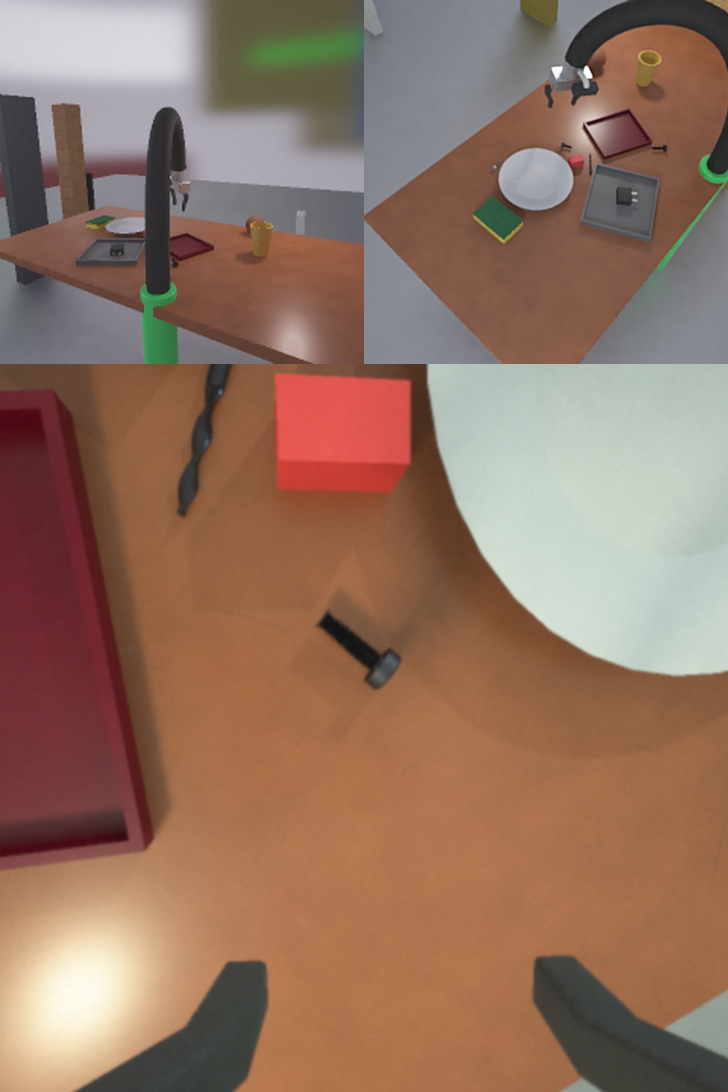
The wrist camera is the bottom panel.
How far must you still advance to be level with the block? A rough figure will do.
6cm

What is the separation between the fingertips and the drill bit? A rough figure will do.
18cm

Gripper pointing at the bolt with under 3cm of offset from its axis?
No

